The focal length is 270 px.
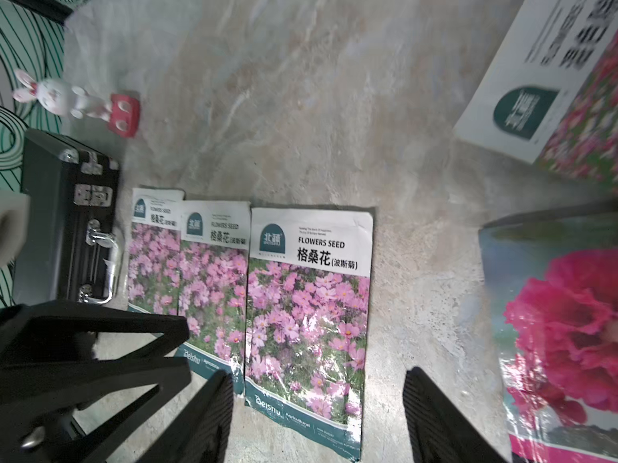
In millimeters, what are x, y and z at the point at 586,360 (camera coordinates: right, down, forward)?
(134, 58, 129)

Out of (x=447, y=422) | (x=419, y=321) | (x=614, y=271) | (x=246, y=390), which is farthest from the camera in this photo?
(x=246, y=390)

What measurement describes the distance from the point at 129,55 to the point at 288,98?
302mm

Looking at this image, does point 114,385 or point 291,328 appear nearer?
point 114,385

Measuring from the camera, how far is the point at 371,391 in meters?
0.189

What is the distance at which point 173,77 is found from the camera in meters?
0.320

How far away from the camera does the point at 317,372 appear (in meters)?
0.209

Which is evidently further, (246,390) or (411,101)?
(246,390)

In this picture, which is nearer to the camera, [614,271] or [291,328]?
[614,271]

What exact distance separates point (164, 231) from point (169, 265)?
38mm

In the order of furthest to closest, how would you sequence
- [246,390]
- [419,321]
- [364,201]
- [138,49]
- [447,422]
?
[138,49], [246,390], [364,201], [419,321], [447,422]

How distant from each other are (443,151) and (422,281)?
3.01 inches

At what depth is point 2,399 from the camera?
0.365ft

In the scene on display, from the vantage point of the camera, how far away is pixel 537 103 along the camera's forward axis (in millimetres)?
140

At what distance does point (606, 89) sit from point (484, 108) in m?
0.049

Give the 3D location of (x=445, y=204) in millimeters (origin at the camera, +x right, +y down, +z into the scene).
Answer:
(83, -15, 163)

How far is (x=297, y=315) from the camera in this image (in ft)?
0.719

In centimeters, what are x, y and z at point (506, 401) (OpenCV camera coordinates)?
(10.7, 8.6, 14.6)

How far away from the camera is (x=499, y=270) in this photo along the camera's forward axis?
0.484ft

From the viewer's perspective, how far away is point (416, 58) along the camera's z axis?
17.3 centimetres

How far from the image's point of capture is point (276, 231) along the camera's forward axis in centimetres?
23.2

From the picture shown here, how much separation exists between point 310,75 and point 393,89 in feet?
0.237
